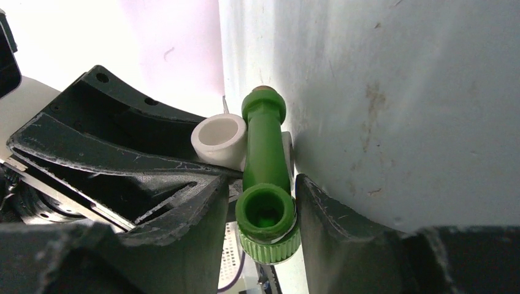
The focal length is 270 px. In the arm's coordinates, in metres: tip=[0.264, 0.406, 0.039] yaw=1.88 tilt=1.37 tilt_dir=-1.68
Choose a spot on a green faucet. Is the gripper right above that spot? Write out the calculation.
Green faucet: at (265, 147)
Spot straight below the gripper: (260, 179)
Error right in the picture ≈ 0.010 m
Error up in the picture ≈ 0.024 m
Picture right, in the arm's axes = (cos(yaw), sin(yaw)) = (cos(1.88), sin(1.88)) = (-0.304, 0.953)
Picture up, in the arm's axes = (-sin(yaw), cos(yaw)) = (-0.953, -0.304)
Move = error right × picture right + error up × picture up = 0.010 × (-0.304, 0.953) + 0.024 × (-0.953, -0.304) = (-0.026, 0.002) m
Goal = tip + move = (0.264, 0.406) + (-0.026, 0.002) = (0.238, 0.408) m
Length of the move = √((-0.026)² + 0.002²) = 0.026 m
Lined up (within 0.02 m)? 0.026 ≥ 0.02, so no
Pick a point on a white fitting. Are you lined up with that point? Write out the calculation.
White fitting: at (217, 141)
Spot straight below the gripper: (260, 179)
Error right in the picture ≈ -0.025 m
Error up in the picture ≈ 0.014 m
Picture right, in the arm's axes = (cos(yaw), sin(yaw)) = (cos(1.88), sin(1.88)) = (-0.304, 0.953)
Picture up, in the arm's axes = (-sin(yaw), cos(yaw)) = (-0.953, -0.304)
Move = error right × picture right + error up × picture up = -0.025 × (-0.304, 0.953) + 0.014 × (-0.953, -0.304) = (-0.006, -0.028) m
Goal = tip + move = (0.264, 0.406) + (-0.006, -0.028) = (0.258, 0.378) m
Length of the move = √((-0.006)² + (-0.028)²) = 0.029 m
Lined up (within 0.02 m)? 0.029 ≥ 0.02, so no
